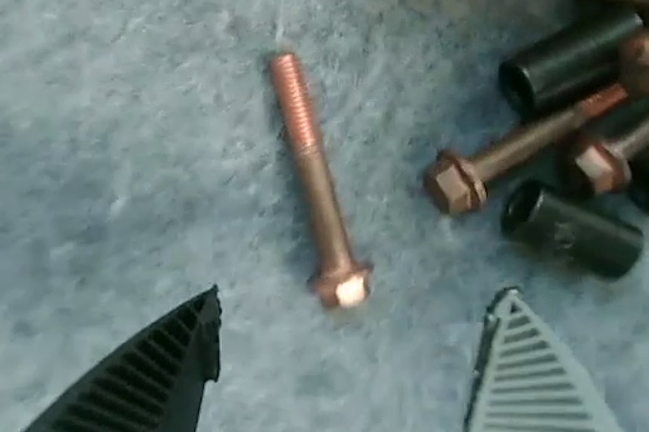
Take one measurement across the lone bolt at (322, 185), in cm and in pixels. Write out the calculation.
Actual size ≈ 7.5 cm
Edge pixels: (296, 56), (347, 306)
Apparent size = √((347 - 296)² + (306 - 56)²) = 255 px
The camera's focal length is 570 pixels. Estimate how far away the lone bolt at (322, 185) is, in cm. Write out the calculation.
Distance from the camera = focal length × actual size / apparent size = 570 × 7.5 / 255 = 16.8 cm
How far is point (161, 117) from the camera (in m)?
0.17
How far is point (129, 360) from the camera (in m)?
0.10
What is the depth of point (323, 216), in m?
0.17
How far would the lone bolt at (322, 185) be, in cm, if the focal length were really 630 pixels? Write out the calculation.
Distance from the camera = focal length × actual size / apparent size = 630 × 7.5 / 255 = 18.5 cm
